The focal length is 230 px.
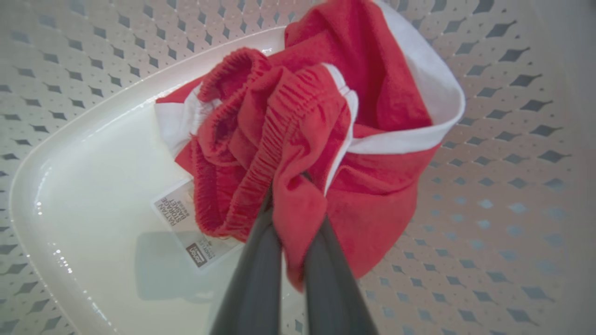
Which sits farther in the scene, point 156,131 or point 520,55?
point 156,131

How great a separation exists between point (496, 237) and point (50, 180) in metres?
0.277

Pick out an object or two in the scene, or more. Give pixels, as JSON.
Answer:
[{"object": "printed label", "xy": [190, 227]}, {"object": "clothing", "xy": [326, 116]}]

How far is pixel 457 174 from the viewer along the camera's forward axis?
0.441 ft

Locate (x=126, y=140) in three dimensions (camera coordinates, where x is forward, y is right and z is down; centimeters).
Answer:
(16.5, -12.8, -1.5)

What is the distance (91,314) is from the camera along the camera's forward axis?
5.90 inches

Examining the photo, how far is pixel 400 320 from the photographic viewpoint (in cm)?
12.2

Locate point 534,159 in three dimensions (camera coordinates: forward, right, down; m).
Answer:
(0.099, 0.106, 0.000)

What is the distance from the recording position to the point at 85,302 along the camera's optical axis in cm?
15.0

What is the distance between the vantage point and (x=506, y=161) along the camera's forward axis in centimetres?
10.9

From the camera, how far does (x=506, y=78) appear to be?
0.096 metres

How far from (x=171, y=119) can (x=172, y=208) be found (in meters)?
0.067

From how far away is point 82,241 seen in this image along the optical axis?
0.520ft

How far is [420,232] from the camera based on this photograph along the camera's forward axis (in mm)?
147

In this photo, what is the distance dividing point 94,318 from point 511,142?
0.909 ft

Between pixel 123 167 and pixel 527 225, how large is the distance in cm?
24.7

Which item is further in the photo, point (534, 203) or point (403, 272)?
point (403, 272)

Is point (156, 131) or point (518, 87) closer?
point (518, 87)
